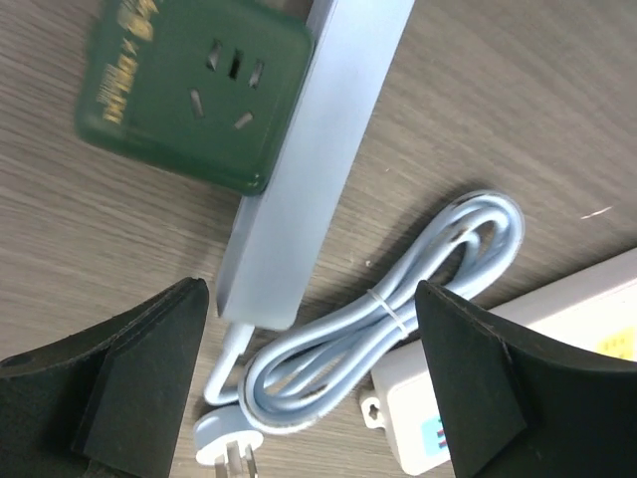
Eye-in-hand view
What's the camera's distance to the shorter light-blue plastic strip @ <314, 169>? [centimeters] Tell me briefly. The shorter light-blue plastic strip @ <314, 169> sits about 13.1 cm away.
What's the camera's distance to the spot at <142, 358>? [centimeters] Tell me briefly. The spot at <142, 358> sits about 9.5 cm away.
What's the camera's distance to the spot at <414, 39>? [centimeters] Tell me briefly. The spot at <414, 39> sits about 18.1 cm away.
